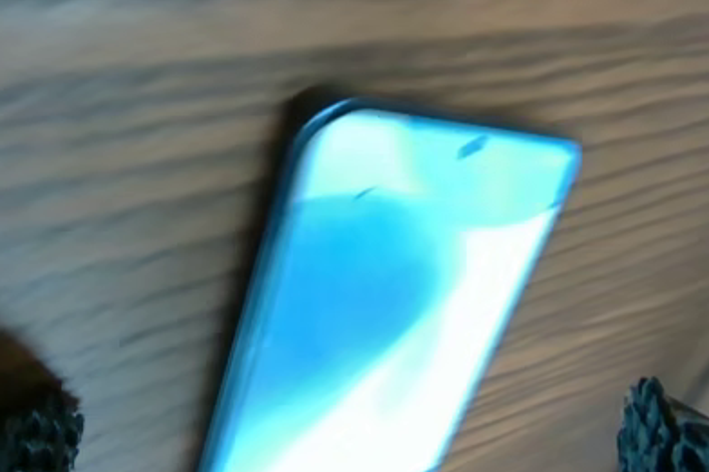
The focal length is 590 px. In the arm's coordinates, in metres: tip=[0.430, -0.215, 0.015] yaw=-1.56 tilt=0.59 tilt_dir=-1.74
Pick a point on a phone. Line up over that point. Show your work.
Phone: pixel (420, 194)
Going straight down, the gripper lands at: (286, 341)
Gap right in the picture ≈ 0.028 m
Gap up in the picture ≈ 0.024 m
Picture right, in the arm's axes = (cos(yaw), sin(yaw)) = (cos(-1.56), sin(-1.56)) = (0.011, -1.000)
Picture up, in the arm's axes = (-sin(yaw), cos(yaw)) = (1.000, 0.011)
Move = gap right · picture right + gap up · picture up = 0.028 · (0.011, -1.000) + 0.024 · (1.000, 0.011) = (0.024, -0.028) m
Goal = tip + move = (0.430, -0.215) + (0.024, -0.028) = (0.454, -0.243) m
Distance to move = √(0.024² + (-0.028)²) = 0.037 m
Lined up to begin with (within 0.02 m)? 0.037 ≥ 0.02, so no
